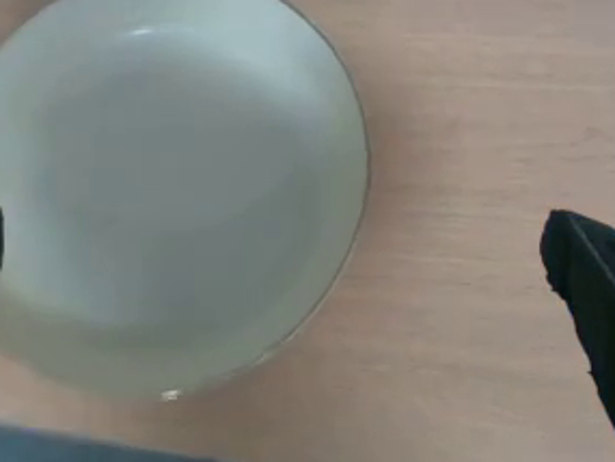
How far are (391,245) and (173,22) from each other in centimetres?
11.3

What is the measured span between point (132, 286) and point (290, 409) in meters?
0.064

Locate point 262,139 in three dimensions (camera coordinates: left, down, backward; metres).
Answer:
(0.016, -0.031, -0.241)

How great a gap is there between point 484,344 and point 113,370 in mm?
113

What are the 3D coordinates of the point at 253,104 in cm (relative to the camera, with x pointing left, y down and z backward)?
(1.9, -4.4, -24.5)

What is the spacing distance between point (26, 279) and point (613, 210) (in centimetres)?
18.9

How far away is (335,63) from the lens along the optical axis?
247 mm

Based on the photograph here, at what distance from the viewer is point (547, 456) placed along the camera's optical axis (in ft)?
0.684

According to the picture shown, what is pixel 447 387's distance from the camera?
8.45 inches

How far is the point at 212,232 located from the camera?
0.231 meters

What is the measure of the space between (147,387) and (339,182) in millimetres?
90

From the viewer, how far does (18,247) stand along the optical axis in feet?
0.763

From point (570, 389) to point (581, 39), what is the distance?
116mm

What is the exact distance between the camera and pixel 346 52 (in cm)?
25.0

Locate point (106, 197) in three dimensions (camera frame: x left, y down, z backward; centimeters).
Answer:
(6.9, -1.1, -23.6)

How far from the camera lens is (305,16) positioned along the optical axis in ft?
0.837

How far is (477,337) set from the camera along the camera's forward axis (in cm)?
21.9

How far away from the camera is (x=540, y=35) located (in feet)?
0.817
